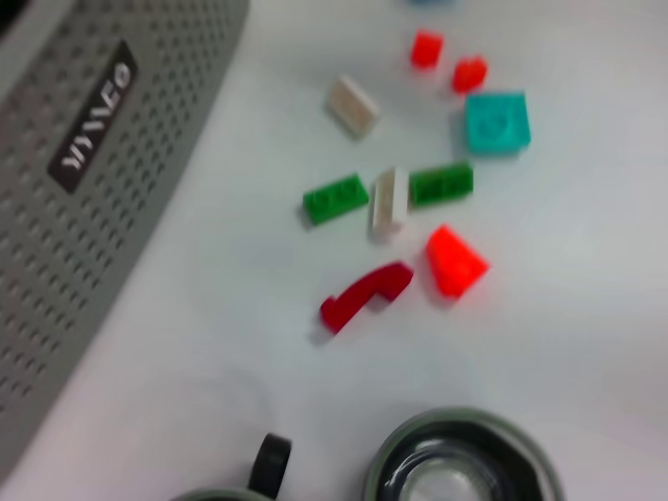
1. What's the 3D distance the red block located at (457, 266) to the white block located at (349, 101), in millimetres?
112
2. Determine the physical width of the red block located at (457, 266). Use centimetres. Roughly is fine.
3
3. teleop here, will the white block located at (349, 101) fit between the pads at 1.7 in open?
yes
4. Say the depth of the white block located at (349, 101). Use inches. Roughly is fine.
14
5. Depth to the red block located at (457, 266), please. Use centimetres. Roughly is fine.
31
